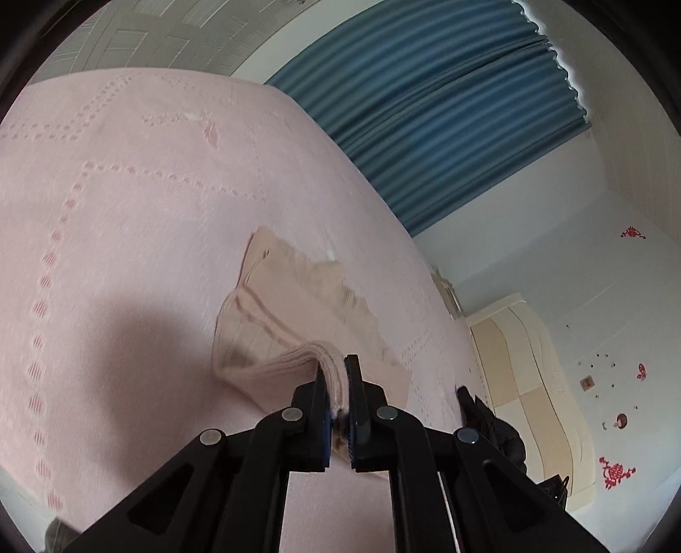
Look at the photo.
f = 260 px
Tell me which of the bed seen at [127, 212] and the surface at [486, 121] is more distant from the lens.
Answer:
the surface at [486, 121]
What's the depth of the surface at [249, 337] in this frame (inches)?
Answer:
11.4 in
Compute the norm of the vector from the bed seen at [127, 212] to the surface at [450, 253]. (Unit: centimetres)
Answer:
257.0 cm
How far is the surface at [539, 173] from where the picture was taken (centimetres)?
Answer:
168.0 cm
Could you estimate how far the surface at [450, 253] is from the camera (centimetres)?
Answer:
237.6 cm
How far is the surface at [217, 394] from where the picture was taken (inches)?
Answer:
9.1 in
